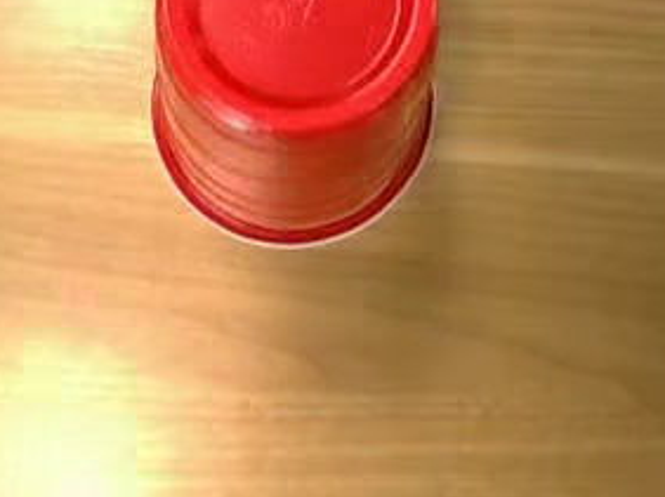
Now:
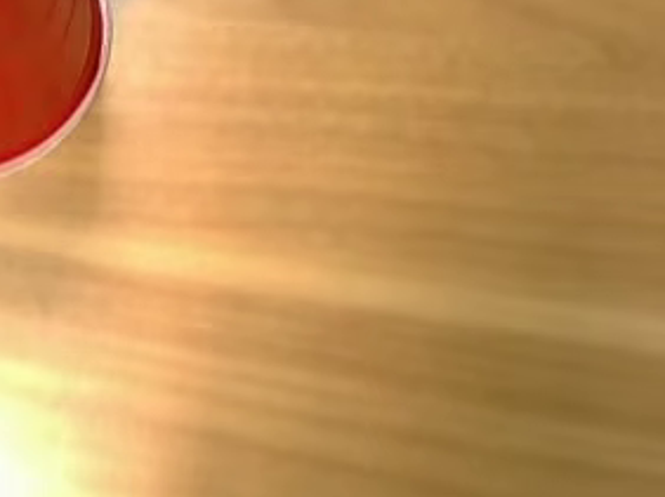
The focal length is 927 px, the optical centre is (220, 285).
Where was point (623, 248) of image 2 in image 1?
out of view
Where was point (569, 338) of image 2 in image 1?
out of view
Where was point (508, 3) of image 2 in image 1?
[541, 354]
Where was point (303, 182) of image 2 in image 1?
out of view
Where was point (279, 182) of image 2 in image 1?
out of view
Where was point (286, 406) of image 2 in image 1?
out of view
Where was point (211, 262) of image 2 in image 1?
out of view
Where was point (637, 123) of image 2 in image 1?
out of view
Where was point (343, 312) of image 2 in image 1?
out of view
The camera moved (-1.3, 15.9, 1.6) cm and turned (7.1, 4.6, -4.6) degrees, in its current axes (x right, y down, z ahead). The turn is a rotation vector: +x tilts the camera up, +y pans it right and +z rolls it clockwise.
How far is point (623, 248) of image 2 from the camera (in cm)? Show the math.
Match in image 1: out of view, so can't triangulate
Depth ≈ 28.3 cm
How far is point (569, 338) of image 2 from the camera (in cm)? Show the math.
Match in image 1: out of view, so can't triangulate
Depth ≈ 27.8 cm
